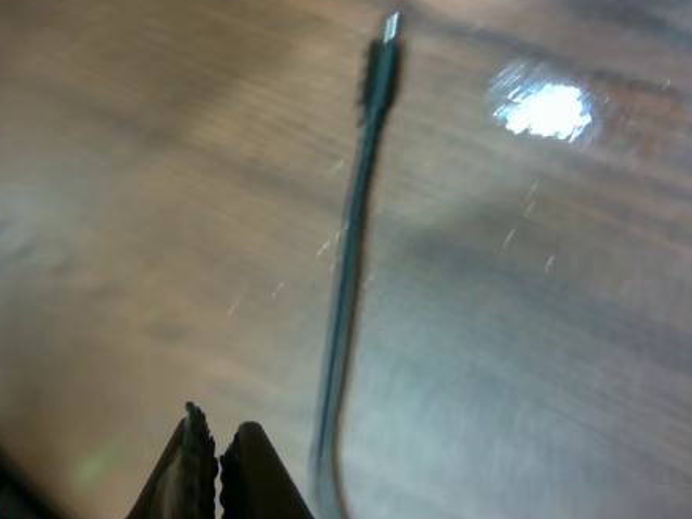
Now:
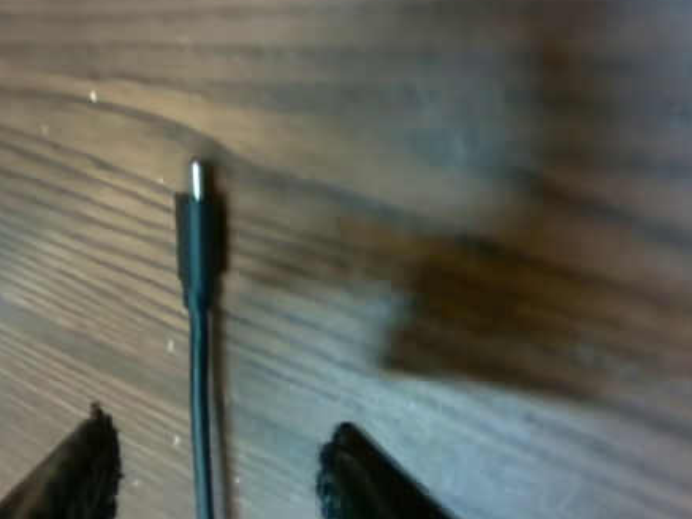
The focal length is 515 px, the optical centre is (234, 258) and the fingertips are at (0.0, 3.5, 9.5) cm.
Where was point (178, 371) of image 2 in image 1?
[332, 193]
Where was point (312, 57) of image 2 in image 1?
out of view
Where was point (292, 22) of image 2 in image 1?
out of view
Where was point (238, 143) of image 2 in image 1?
out of view
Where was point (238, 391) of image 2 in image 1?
[385, 205]
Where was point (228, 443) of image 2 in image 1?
[367, 250]
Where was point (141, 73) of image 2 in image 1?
out of view
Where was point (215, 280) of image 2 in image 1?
[390, 104]
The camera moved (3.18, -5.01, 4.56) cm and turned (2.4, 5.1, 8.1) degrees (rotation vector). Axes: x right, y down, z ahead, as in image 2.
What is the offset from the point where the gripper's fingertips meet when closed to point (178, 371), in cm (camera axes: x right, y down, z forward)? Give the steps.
Same point in image 1: (332, 193)
Lens distortion: small
With the camera's turn undone = (332, 193) rotated by (-2.4, -5.1, -8.1) degrees = (277, 206)
Parallax in y = 206 - 371 = -165 px
Pixels from centre = 206 - 258 = -52 px
Depth = (focal length * move down - pixels from centre * move ahead) / parallax = (515 * (-5.01) - (-52) * 4.56) / (-165) = (-2580.15 - (-237.12)) / (-165) = -2343.03 / (-165) = 14.2 cm
Right of the camera = (x - centre x) * depth / focal length = (178 - 234) * 14.2 / 515 = -1.5 cm
Down from the camera = (y - centre y) * depth / focal length = (371 - 258) * 14.2 / 515 = 3.1 cm
Offset = (right, down, depth) - fingertips = (-1.5, 3.1, 14.2) - (0.0, 3.5, 9.5) = (-1.5, -0.4, 4.7) cm
Between the fingers? no
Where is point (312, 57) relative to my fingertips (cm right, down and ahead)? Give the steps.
Same point in image 1: out of view, so can't triangulate
Estimated depth ≈ 9.6 cm
Right of the camera = (x - centre x) * depth / focal length = (312 - 234) * 9.6 / 515 = 1.5 cm
Down from the camera = (y - centre y) * depth / focal length = (57 - 258) * 9.6 / 515 = -3.7 cm
Offset = (right, down, depth) - fingertips = (1.5, -3.7, 9.6) - (0.0, 3.5, 9.5) = (1.5, -7.2, 0.1) cm
Between the fingers? no
